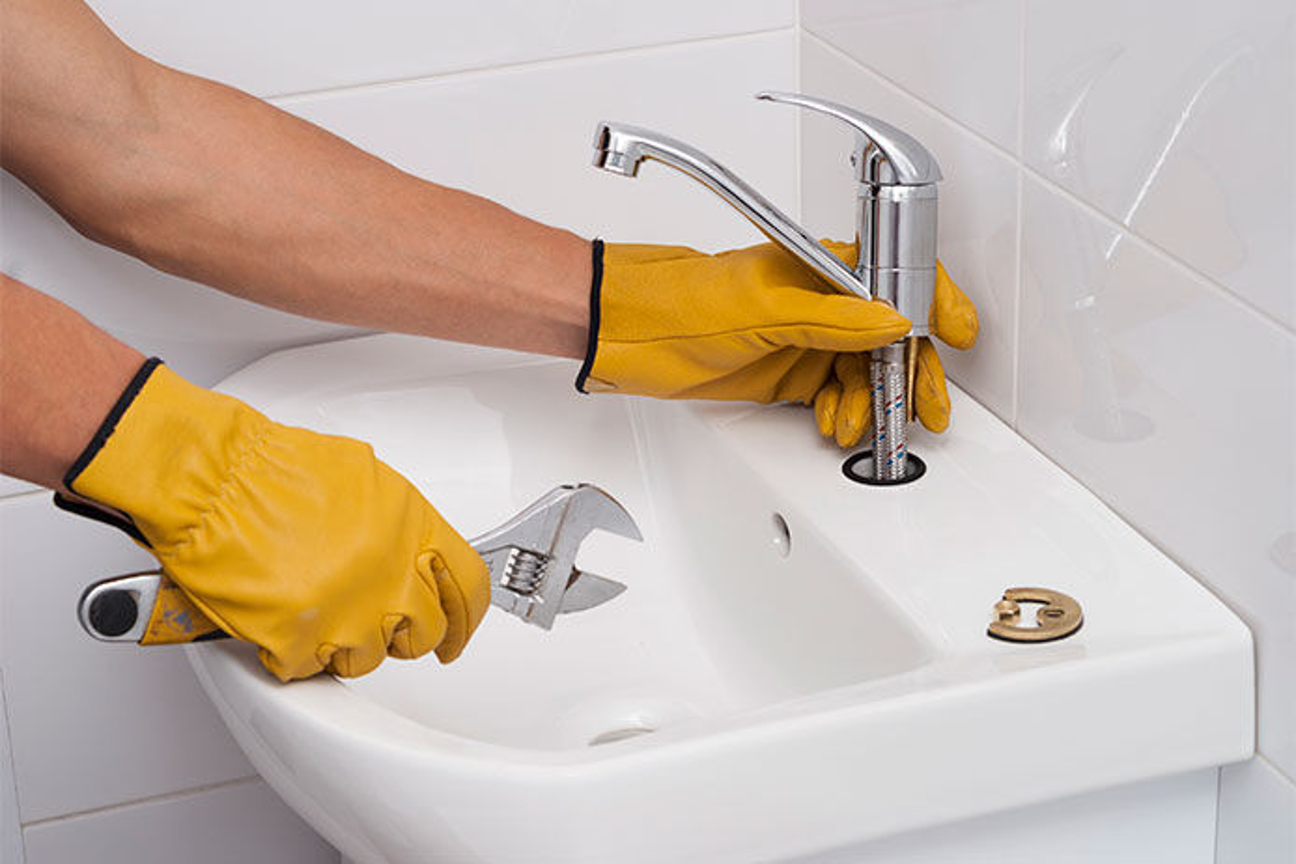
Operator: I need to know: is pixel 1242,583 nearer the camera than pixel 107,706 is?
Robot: yes
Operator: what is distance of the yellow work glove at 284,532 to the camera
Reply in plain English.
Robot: Close to 3.7 ft.
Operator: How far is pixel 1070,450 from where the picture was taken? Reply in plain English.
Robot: It's roughly 4.3 ft from the lens.
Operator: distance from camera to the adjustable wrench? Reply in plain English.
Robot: I'd say 4.1 ft.
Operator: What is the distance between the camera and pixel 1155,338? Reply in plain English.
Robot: Looks like 3.9 ft.
